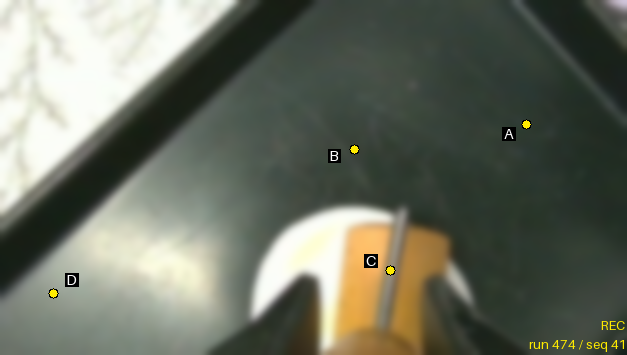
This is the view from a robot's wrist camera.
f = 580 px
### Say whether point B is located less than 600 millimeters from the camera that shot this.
Yes.

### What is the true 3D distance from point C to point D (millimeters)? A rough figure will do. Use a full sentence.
The 3D distance between point C and point D comes to 140 millimeters.

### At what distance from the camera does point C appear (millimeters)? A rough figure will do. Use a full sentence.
Point C is at a depth of 199 millimeters.

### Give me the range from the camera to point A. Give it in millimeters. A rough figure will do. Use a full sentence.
In camera coordinates, point A has a depth of 266 millimeters.

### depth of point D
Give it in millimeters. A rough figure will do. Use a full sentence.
Point D is at a depth of 244 millimeters.

